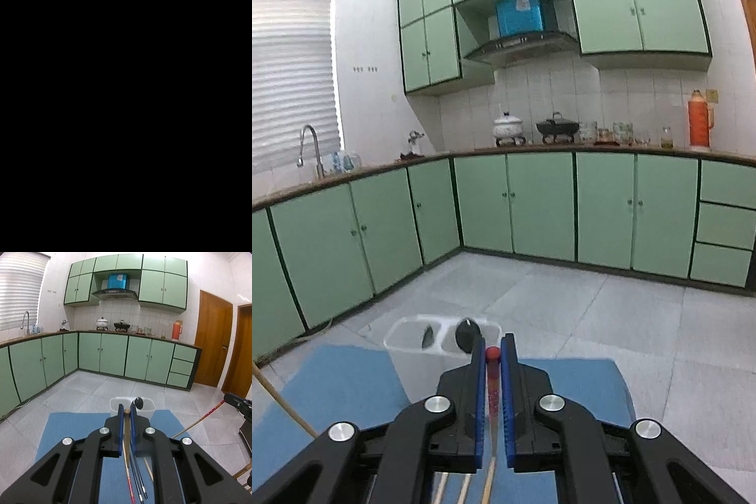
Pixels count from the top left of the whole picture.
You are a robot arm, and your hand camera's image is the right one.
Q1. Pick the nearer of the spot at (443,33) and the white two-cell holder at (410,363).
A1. The white two-cell holder at (410,363).

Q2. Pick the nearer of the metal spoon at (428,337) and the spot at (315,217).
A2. The metal spoon at (428,337).

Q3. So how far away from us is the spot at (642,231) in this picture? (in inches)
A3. 66.0in.

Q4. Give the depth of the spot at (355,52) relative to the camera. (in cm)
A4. 187.1cm.

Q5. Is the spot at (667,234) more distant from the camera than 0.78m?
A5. Yep.

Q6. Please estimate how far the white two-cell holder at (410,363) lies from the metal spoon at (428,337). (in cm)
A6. 4.5cm.

